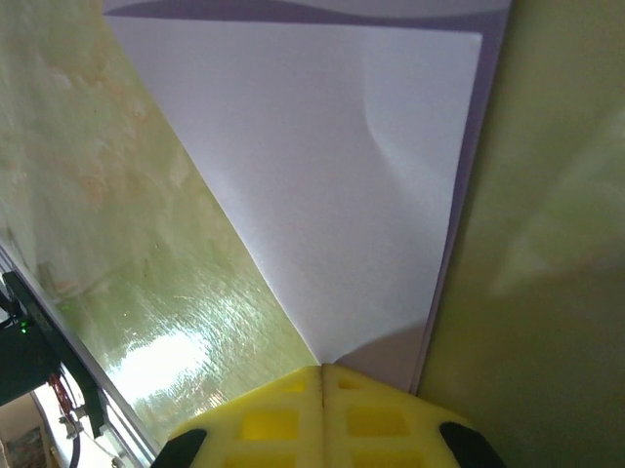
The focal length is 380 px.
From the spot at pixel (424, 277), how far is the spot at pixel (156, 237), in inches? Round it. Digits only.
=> 4
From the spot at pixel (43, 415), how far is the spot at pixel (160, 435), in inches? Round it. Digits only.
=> 23
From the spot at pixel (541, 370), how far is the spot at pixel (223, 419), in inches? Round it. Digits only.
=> 2
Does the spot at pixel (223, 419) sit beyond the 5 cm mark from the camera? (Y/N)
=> Y
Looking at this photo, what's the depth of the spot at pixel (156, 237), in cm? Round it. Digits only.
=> 14
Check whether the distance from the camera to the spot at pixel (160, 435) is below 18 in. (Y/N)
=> Y
